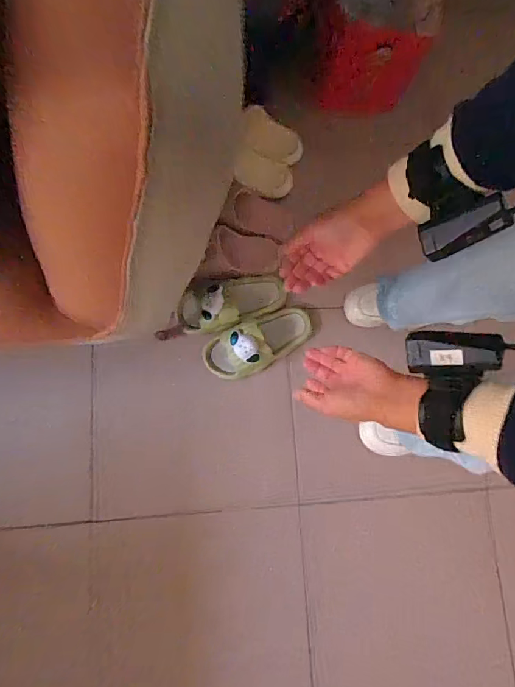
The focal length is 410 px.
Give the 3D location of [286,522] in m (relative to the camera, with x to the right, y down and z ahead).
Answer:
(0.060, 0.368, 0.853)

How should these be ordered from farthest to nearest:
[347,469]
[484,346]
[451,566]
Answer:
[347,469] > [451,566] > [484,346]

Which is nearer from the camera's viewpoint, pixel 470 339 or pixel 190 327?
pixel 470 339

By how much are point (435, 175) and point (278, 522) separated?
28.48 inches

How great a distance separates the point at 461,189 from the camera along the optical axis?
0.352 meters

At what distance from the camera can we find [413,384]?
0.369 meters

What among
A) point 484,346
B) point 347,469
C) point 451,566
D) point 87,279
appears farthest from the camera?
point 347,469

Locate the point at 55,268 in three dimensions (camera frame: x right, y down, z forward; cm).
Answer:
(-22.3, -8.2, 45.8)

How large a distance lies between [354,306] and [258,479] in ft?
1.411

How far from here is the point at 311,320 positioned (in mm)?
898

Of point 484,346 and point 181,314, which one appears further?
point 181,314

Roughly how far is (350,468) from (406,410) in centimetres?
59.5

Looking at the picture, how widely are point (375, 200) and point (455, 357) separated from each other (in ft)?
0.590

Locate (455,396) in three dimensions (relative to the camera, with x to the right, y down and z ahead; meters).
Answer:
(0.162, 0.043, 0.338)

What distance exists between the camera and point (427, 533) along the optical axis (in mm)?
813

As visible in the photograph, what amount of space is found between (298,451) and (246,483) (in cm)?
14.1

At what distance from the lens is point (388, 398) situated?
37.8cm

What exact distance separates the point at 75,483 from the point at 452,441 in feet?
2.511

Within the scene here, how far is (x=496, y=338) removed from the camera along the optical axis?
1.068 feet

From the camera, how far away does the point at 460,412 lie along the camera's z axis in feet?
1.083

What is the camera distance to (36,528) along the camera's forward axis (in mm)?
797

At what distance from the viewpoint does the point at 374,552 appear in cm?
81.5

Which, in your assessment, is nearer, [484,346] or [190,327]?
[484,346]
